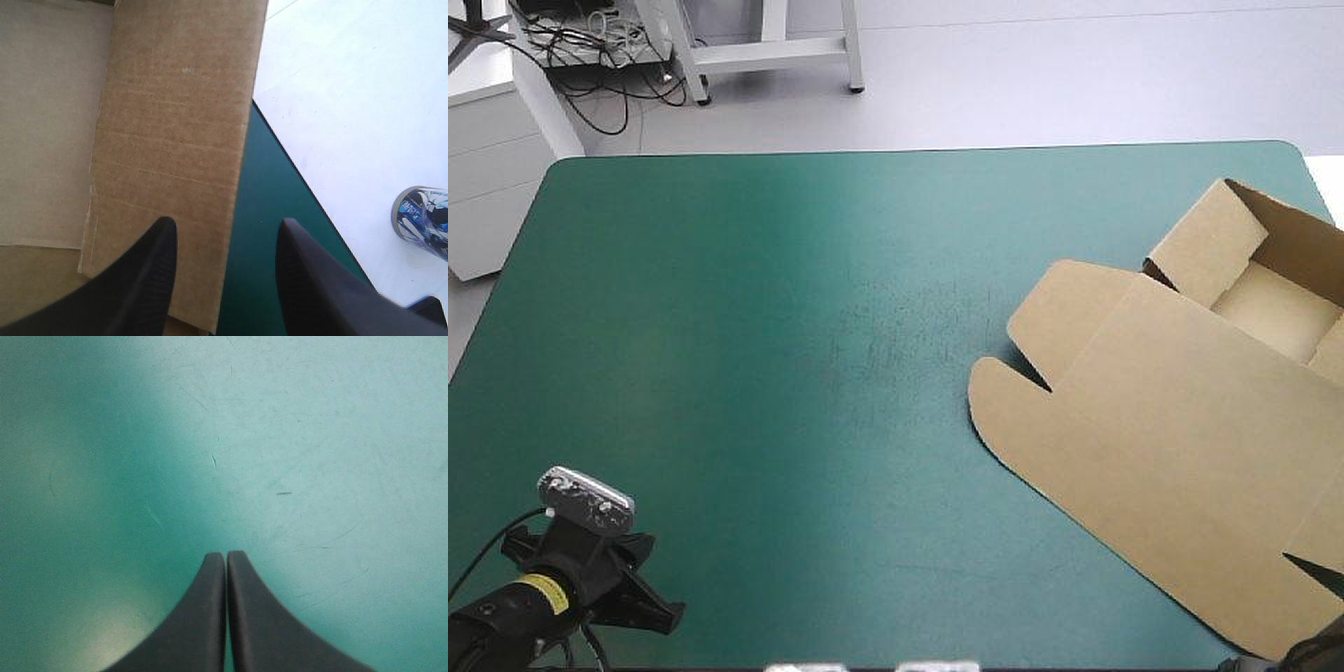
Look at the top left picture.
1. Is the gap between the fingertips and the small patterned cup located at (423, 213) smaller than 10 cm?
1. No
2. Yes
1
